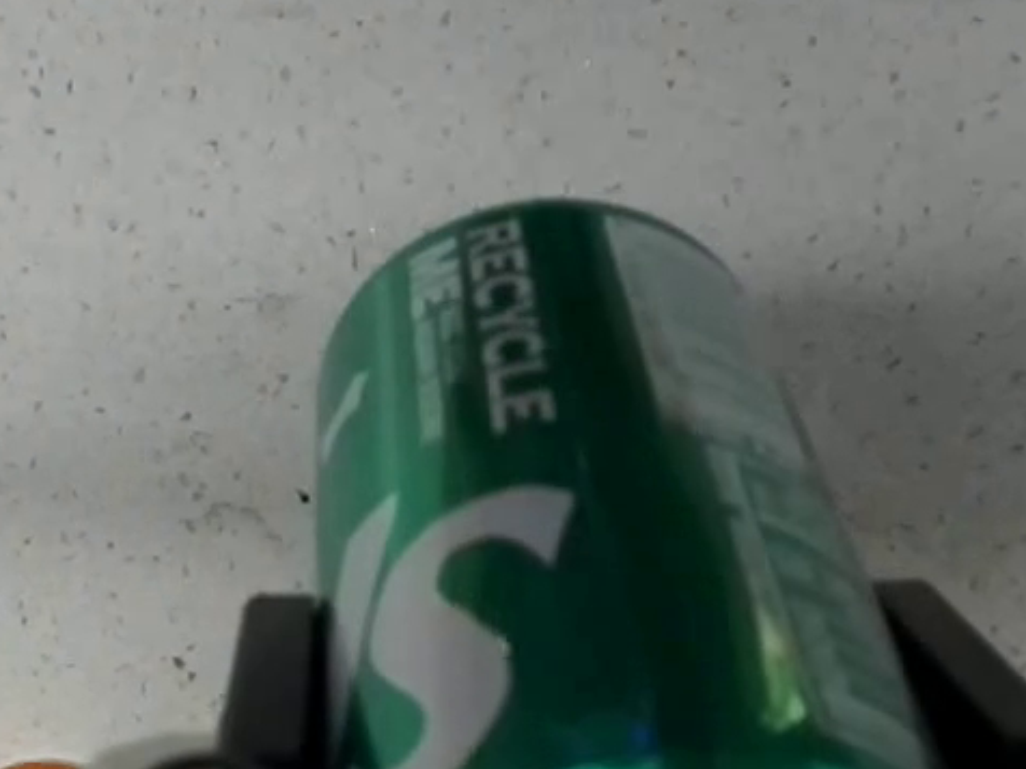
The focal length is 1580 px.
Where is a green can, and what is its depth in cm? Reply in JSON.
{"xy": [621, 711], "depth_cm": 12.1}
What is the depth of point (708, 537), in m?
0.13
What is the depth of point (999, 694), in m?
0.14
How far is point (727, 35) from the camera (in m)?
0.36
